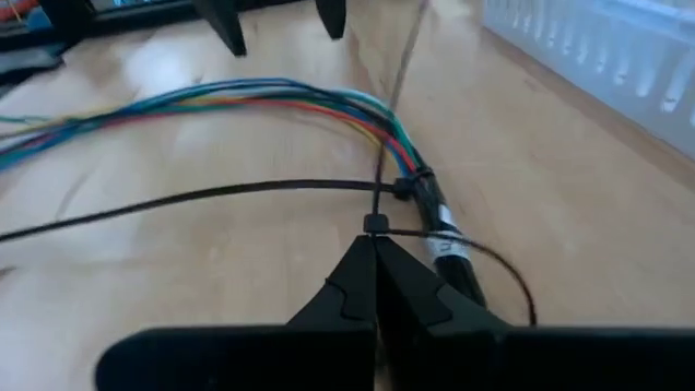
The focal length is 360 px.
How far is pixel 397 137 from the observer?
179 millimetres

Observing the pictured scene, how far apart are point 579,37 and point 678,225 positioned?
11.7cm

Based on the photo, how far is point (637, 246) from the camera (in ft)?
0.39

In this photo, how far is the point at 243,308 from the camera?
0.12 m

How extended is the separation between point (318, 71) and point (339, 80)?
0.087 feet

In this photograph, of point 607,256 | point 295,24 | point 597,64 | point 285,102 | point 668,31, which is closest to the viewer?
point 607,256

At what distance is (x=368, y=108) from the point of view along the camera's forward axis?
209mm

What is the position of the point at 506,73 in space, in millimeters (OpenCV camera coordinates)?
(101, -78, 225)

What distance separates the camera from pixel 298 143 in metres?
0.20

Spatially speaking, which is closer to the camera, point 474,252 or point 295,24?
point 474,252

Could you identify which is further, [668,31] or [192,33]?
[192,33]

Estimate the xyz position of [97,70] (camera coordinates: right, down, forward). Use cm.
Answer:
(-24.3, -12.2, 34.0)

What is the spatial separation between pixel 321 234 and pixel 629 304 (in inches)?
4.05

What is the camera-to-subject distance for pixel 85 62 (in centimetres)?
36.4

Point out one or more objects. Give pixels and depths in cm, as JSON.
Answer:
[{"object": "black sleeve", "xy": [436, 212], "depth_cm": 13.0}]

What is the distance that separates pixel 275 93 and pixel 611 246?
8.10 inches

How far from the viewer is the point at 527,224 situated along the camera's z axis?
132mm

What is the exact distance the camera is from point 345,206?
153 mm
